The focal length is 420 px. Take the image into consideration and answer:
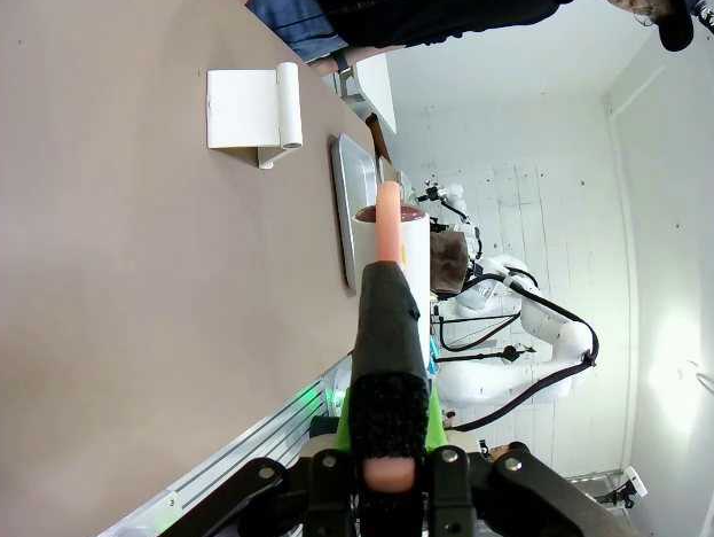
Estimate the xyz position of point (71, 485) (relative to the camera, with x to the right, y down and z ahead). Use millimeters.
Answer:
(-208, 157, 222)

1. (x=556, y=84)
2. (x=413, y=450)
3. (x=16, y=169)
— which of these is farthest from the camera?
(x=556, y=84)

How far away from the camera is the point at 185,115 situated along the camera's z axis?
1.338ft

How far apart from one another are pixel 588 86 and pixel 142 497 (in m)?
3.993

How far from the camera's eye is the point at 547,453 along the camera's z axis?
352.4 cm

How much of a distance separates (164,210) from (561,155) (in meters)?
3.767

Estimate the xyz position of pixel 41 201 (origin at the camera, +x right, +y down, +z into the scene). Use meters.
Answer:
(-0.226, -0.049, 0.236)

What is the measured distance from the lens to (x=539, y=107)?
11.196ft

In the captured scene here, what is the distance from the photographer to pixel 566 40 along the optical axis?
8.309 feet

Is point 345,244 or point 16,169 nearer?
point 16,169

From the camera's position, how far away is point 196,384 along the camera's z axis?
389 mm

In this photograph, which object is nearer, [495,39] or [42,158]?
[42,158]

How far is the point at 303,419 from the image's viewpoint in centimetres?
91.4

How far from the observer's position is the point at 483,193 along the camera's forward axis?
3673mm

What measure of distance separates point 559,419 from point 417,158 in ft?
9.356

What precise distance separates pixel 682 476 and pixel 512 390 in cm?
251.2

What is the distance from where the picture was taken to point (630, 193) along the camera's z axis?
3032 mm
